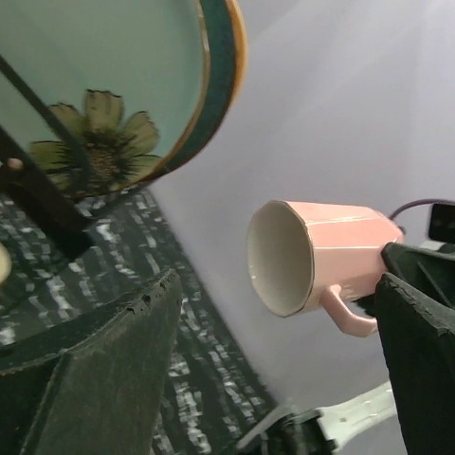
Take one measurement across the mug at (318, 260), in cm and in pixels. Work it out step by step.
Real size ≈ 7.9 cm
Edges: (305, 311), (333, 205)
Size in pixels = sqrt((333 - 305)^2 + (311 - 205)^2) = 110 px
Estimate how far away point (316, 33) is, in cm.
93.3
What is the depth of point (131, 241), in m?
0.77
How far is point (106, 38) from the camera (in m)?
0.28
